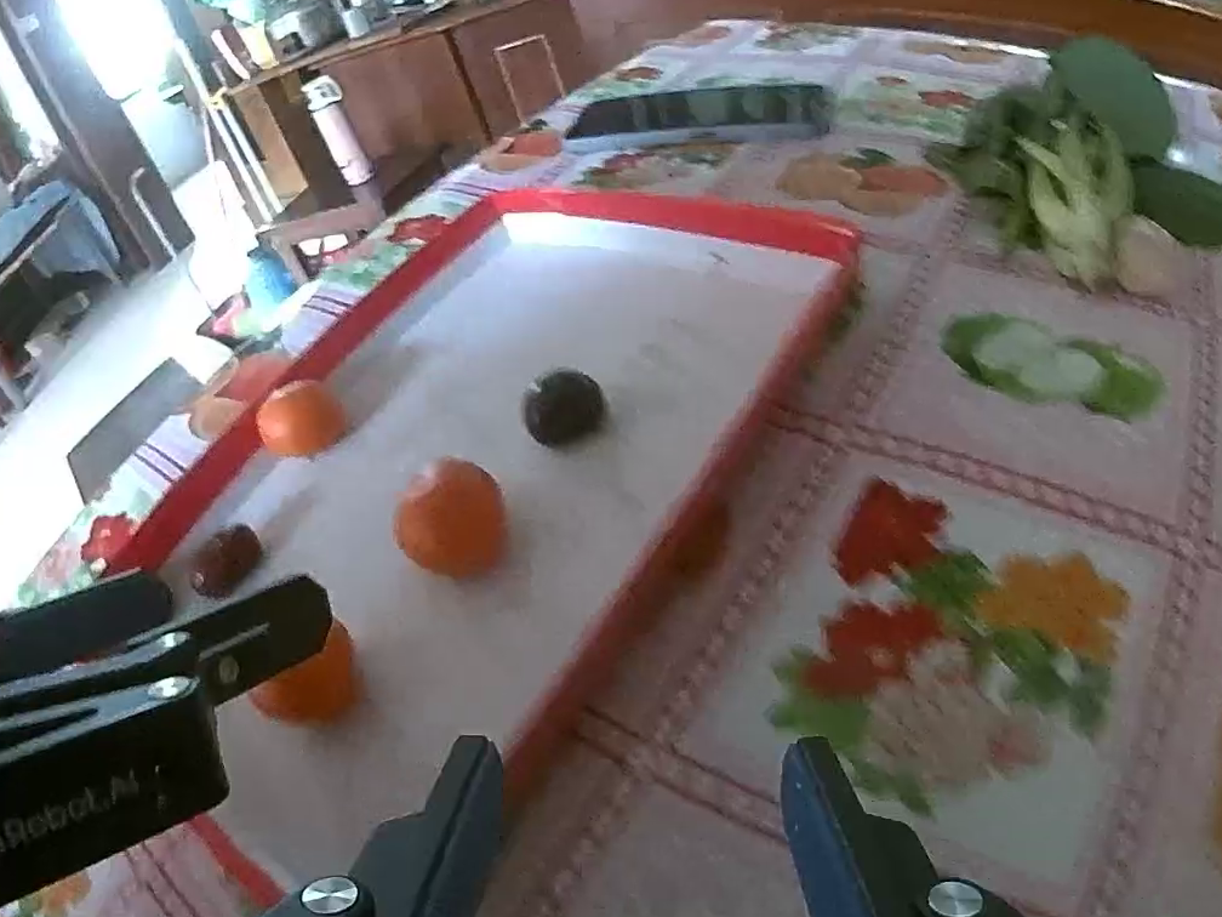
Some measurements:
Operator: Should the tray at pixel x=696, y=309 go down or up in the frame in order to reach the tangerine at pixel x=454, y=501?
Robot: down
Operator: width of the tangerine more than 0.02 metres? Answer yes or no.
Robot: Yes.
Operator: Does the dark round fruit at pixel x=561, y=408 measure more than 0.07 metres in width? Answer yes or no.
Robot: No.
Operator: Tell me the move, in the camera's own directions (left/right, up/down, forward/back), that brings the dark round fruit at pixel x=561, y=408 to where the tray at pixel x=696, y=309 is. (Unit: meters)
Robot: 0.050 to the right; 0.051 up; 0.045 forward
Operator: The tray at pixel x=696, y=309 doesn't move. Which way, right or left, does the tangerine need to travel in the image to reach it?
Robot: right
